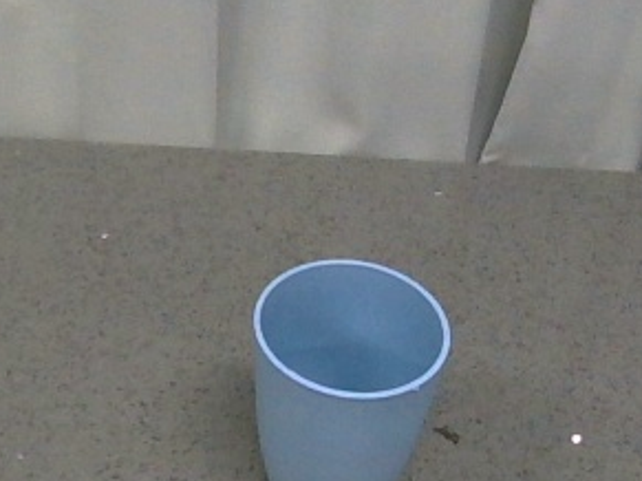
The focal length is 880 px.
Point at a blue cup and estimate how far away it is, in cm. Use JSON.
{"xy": [351, 334], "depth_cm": 40.2}
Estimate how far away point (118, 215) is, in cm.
58.9
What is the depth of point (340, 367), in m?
0.411
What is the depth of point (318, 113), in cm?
66.6
